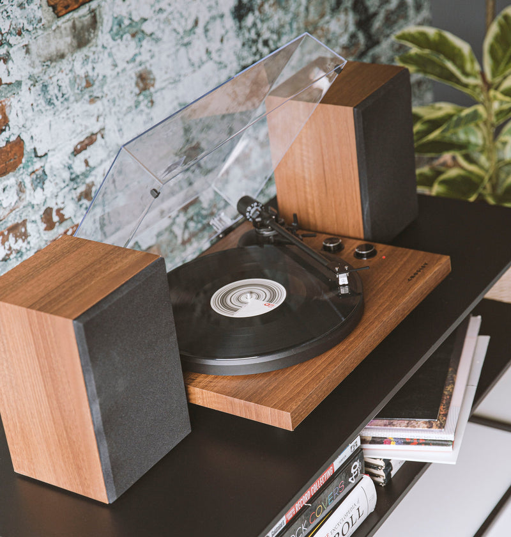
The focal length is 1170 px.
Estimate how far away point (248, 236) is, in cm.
182.3
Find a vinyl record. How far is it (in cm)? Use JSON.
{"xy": [258, 310], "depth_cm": 157.0}
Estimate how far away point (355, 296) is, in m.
1.577
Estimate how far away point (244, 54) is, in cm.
219.5
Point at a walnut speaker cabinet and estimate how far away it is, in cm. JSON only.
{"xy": [354, 157], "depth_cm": 177.2}
